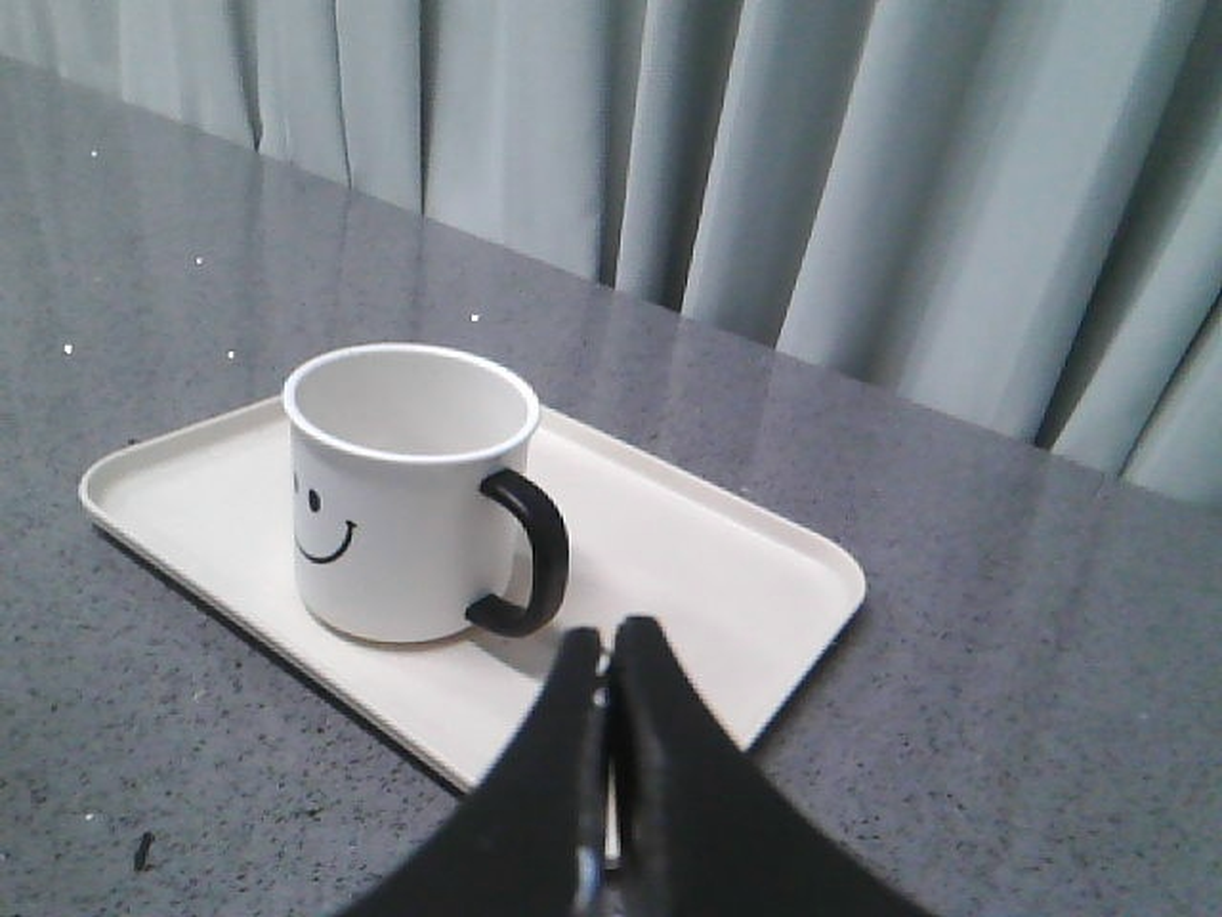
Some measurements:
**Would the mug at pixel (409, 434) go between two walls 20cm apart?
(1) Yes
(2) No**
(1)

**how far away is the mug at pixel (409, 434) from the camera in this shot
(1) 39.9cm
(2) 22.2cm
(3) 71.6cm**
(1)

